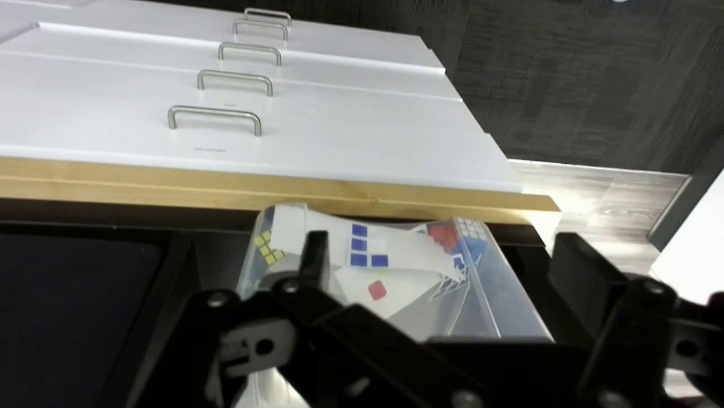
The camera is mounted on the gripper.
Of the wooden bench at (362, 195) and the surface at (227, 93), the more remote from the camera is the surface at (227, 93).
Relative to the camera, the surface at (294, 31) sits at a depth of 991 millimetres.
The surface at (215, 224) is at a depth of 417 millimetres.
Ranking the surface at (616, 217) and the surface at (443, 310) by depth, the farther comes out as the surface at (616, 217).
